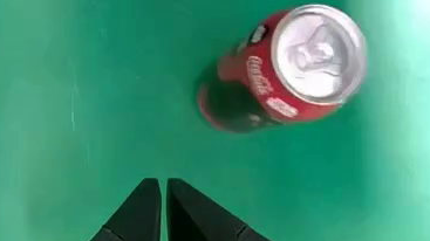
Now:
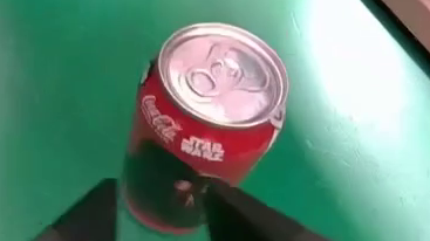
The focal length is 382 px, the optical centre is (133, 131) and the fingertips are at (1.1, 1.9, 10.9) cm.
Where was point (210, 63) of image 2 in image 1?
[311, 45]
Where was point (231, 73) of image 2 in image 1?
[323, 57]
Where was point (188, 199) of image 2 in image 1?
[253, 123]
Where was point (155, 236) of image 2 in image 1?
[212, 131]
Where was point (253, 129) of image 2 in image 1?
[323, 105]
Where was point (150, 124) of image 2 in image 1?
[249, 76]
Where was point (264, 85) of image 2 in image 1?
[343, 71]
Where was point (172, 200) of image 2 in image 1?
[241, 120]
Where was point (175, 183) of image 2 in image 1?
[249, 114]
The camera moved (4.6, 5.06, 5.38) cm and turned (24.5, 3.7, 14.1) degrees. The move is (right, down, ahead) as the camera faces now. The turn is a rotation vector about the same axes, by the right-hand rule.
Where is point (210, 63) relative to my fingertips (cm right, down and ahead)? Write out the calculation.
Match in image 1: (311, 45)
Lens distortion: small
Corrected for the turn = (311, 45) rotated by (-24.5, -3.7, -14.1) degrees = (273, 173)
Parallax in y = 173 − 63 = 110 px
Pixels from centre = 173 − 131 = 42 px
Depth = (focal length × move down − pixels from centre × move ahead) / parallax = (382 × 5.06 − 42 × 5.38) / 110 = (1932.92 − 225.96) / 110 = 1706.96 / 110 = 15.5 cm
Right of the camera = (x − centre x) × depth / focal length = (210 − 133) × 15.5 / 382 = 3.1 cm
Down from the camera = (y − centre y) × depth / focal length = (63 − 131) × 15.5 / 382 = -2.8 cm
Offset = (right, down, depth) − fingertips = (3.1, -2.8, 15.5) − (1.1, 1.9, 10.9) = (2.0, -4.7, 4.6) cm
Would closing now pinch that exact spot? no
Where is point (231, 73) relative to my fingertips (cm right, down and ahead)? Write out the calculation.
Match in image 1: (323, 57)
Lens distortion: small
Corrected for the turn = (323, 57) rotated by (-24.5, -3.7, -14.1) degrees = (288, 181)
Parallax in y = 181 − 73 = 108 px
Pixels from centre = 181 − 131 = 50 px
Depth = (focal length × move down − pixels from centre × move ahead) / parallax = (382 × 5.06 − 50 × 5.38) / 108 = (1932.92 − 269) / 108 = 1663.92 / 108 = 15.4 cm
Right of the camera = (x − centre x) × depth / focal length = (231 − 133) × 15.4 / 382 = 4.0 cm
Down from the camera = (y − centre y) × depth / focal length = (73 − 131) × 15.4 / 382 = -2.3 cm
Offset = (right, down, depth) − fingertips = (4.0, -2.3, 15.4) − (1.1, 1.9, 10.9) = (2.9, -4.2, 4.5) cm
Would closing now pinch that exact spot? no
